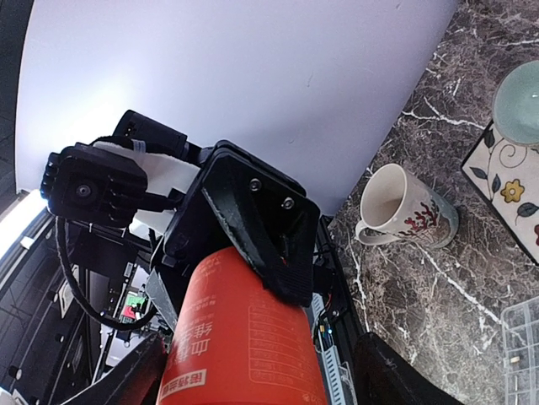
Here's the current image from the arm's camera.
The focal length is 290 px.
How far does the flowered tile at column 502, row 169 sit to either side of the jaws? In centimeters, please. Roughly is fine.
right 33
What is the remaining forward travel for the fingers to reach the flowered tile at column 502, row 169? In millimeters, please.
231
